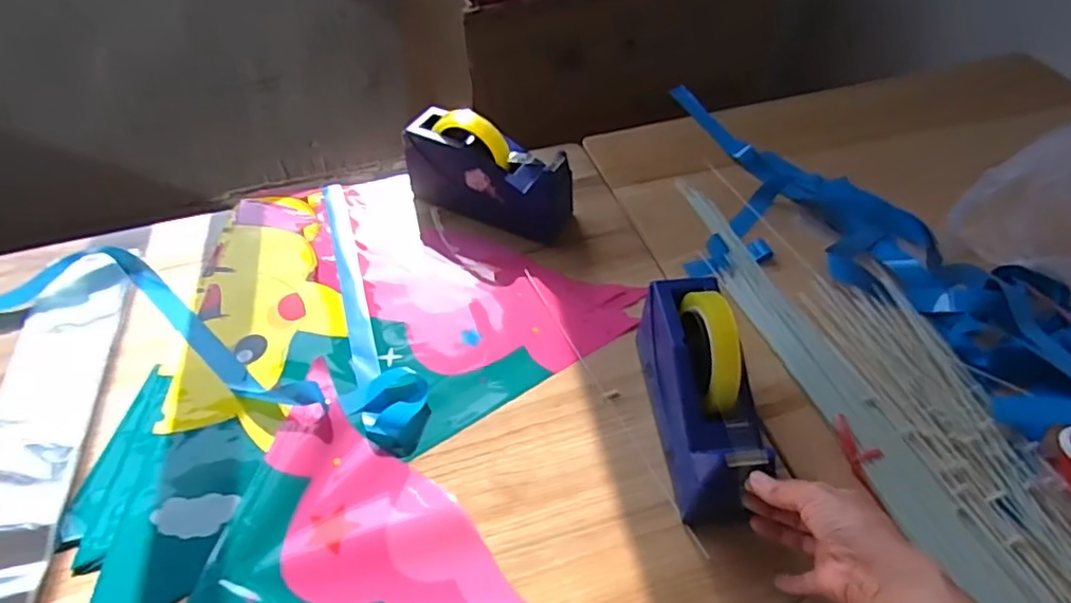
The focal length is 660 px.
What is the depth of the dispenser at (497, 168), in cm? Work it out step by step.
Endpoints: (404, 140), (573, 200)
True size ≈ 21.7 cm
Apparent size = √((573 - 404)² + (200 - 140)²) = 179 px
Distance = focal length · true size / apparent size = 660 · 21.7 / 179 = 80.0 cm
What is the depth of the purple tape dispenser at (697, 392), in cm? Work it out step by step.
Endpoints: (674, 279), (736, 520)
True size ≈ 21.7 cm
Apparent size = √((736 - 674)² + (520 - 279)²) = 249 px
Distance = focal length · true size / apparent size = 660 · 21.7 / 249 = 57.5 cm
